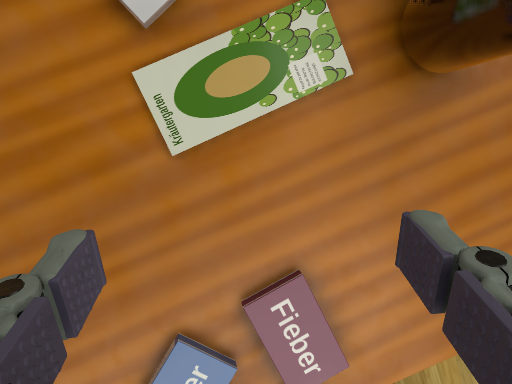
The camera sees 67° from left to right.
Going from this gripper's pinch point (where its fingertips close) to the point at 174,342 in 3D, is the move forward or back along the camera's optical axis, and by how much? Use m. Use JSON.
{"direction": "forward", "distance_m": 0.252}

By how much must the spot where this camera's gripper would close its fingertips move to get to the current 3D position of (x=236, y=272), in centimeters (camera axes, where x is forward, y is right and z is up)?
(26.2, -1.9, -6.5)

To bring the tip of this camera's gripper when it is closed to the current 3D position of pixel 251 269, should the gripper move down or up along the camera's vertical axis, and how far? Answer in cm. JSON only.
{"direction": "down", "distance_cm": 6.2}

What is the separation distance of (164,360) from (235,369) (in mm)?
73

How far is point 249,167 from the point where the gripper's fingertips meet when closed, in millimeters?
256

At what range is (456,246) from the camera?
11.3 centimetres

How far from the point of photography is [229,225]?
0.394m

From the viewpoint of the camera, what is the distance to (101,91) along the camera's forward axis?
1.178 feet

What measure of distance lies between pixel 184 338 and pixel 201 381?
46 mm

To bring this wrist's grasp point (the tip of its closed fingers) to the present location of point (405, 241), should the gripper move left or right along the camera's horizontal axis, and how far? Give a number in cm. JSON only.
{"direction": "right", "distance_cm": 5.4}

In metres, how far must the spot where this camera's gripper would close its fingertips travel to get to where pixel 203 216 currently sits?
0.255

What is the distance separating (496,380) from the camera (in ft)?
0.292

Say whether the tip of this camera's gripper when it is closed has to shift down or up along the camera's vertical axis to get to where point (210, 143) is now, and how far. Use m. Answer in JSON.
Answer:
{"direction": "up", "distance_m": 0.067}

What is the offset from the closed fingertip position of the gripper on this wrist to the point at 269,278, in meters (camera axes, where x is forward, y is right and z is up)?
(0.269, 0.016, -0.072)

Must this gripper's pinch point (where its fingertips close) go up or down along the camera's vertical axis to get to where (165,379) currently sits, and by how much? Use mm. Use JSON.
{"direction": "down", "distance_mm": 168}

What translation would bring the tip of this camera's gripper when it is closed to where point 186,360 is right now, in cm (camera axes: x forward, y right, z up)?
(24.7, -6.8, -14.9)

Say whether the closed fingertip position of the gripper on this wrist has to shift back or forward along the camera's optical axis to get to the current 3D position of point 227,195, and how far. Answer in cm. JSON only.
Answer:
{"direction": "forward", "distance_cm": 25.1}

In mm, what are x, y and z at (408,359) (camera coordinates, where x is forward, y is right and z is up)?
(447, 177, -195)

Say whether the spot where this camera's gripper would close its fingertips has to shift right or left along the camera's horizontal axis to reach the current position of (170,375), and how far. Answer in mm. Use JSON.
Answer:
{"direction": "left", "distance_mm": 84}

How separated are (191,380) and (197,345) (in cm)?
3.4
